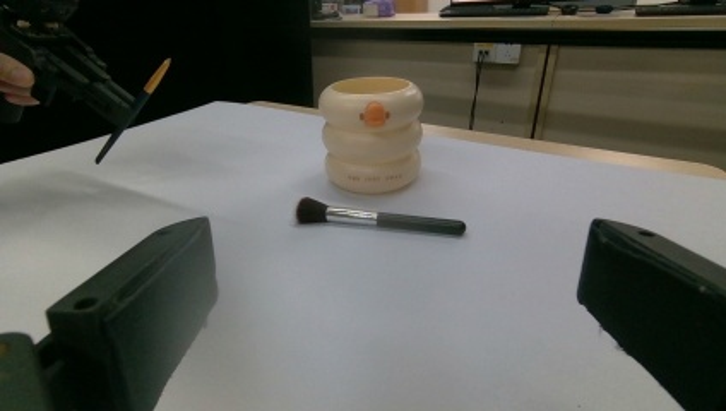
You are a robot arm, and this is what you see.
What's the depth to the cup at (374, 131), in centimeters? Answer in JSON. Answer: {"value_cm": 33.7}
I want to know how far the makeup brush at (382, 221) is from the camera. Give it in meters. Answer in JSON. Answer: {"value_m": 0.320}
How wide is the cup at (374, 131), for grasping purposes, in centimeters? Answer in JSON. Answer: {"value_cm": 9.8}
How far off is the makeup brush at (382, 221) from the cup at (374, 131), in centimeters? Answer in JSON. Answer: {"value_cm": 8.3}
